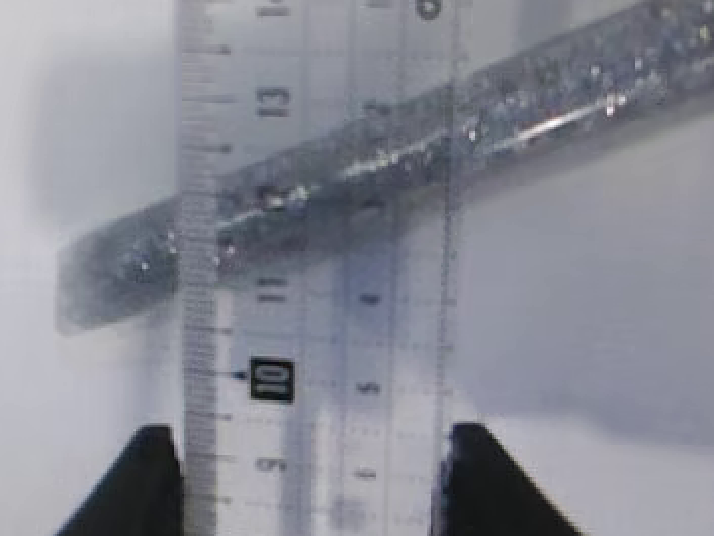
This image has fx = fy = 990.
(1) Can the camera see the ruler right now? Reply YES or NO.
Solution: YES.
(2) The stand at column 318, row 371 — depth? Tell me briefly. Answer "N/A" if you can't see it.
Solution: N/A
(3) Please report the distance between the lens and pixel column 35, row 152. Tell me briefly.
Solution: The camera sees pixel column 35, row 152 at a depth of 147 mm.
